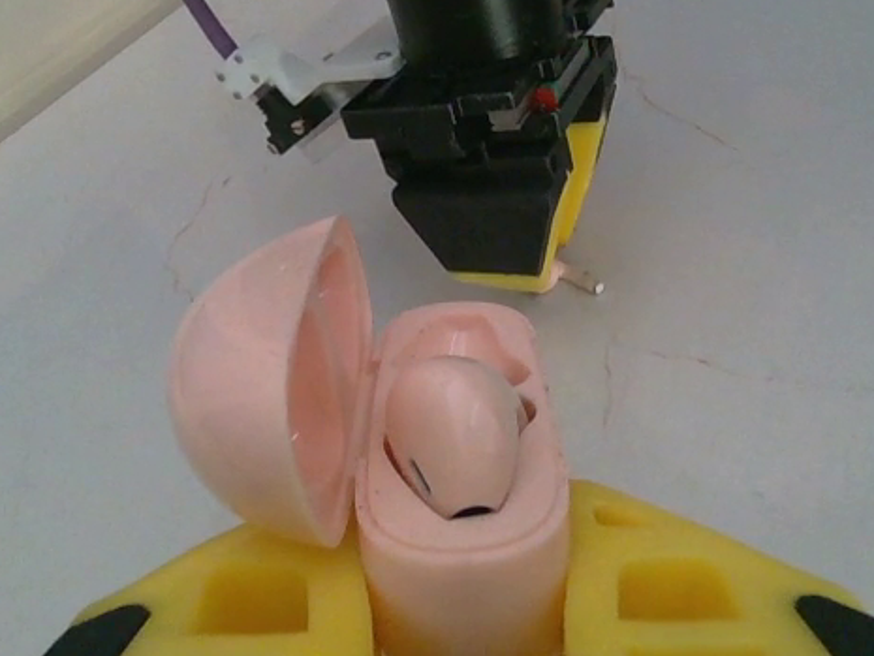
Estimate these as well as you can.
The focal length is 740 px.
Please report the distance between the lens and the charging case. Approximately 6.1 cm.
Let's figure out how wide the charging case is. Approximately 4.5 cm.
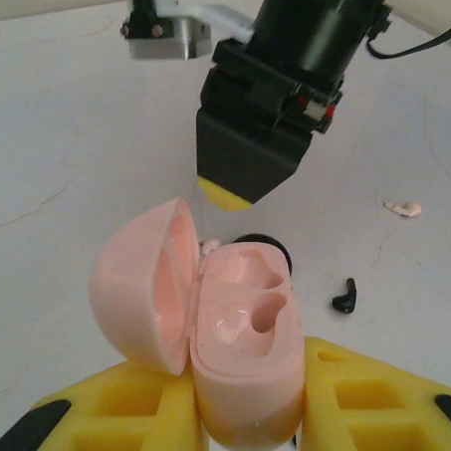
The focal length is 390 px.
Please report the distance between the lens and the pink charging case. Approximately 7.4 cm.
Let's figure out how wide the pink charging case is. Approximately 4.5 cm.
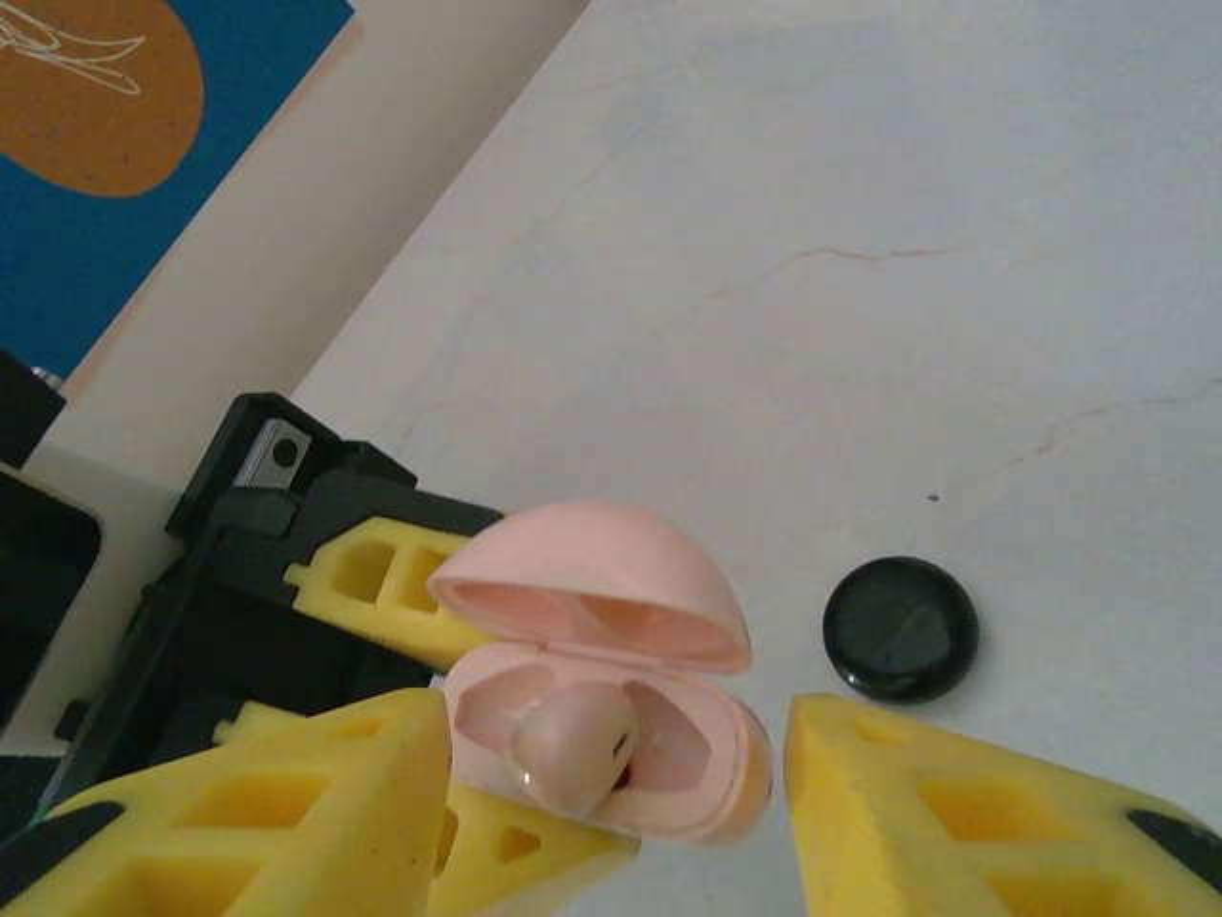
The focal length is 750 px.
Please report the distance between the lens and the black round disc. Approximately 24.2 cm.
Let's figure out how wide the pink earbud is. Approximately 1.4 cm.
